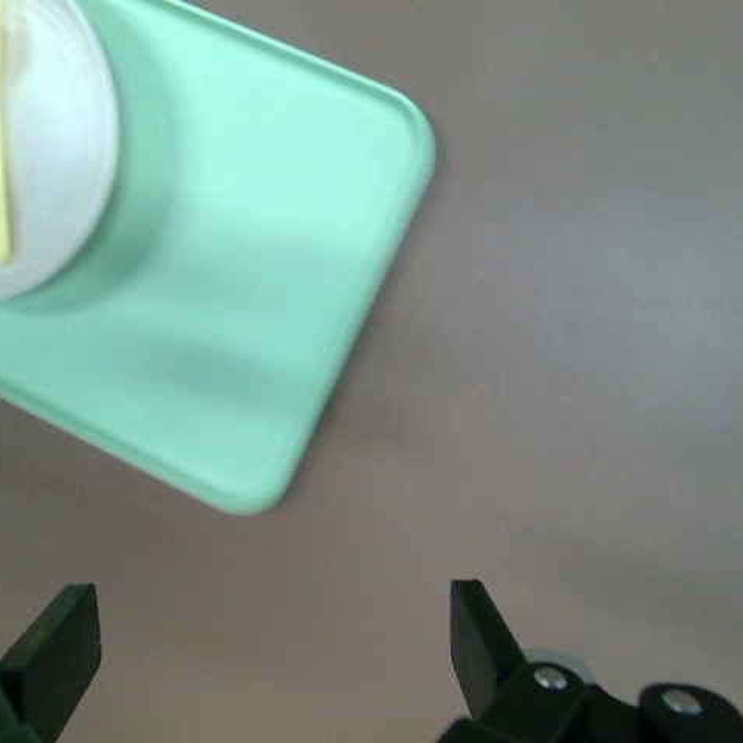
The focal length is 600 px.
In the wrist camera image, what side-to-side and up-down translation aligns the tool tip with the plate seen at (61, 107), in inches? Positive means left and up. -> [5.6, 7.8]
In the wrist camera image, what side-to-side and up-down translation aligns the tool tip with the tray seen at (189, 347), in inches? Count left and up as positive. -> [2.5, 2.0]
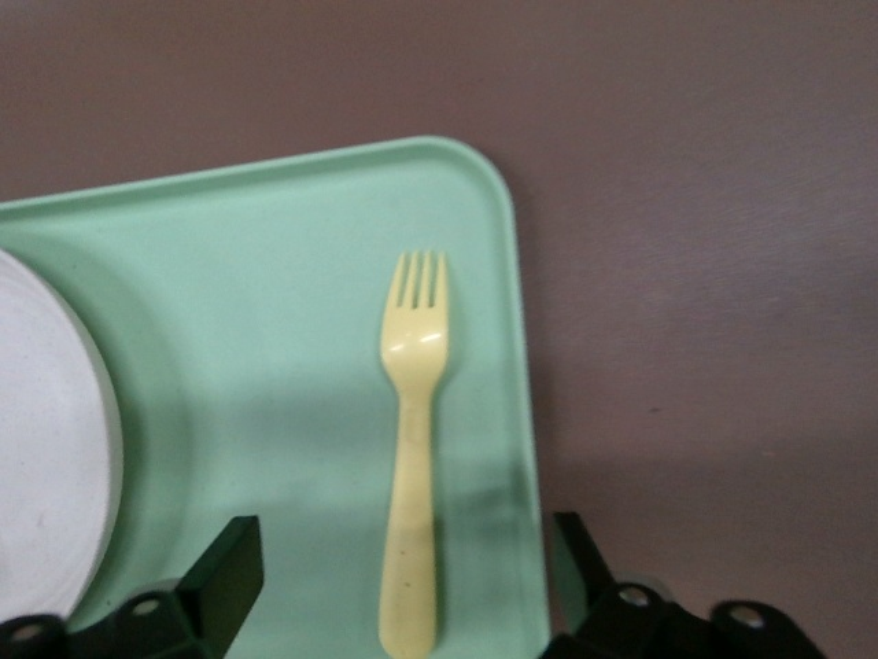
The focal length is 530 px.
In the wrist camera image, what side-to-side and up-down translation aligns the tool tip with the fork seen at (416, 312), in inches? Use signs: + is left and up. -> [-0.1, 2.5]
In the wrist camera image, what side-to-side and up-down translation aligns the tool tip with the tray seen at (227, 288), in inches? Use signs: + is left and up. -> [3.1, 2.8]
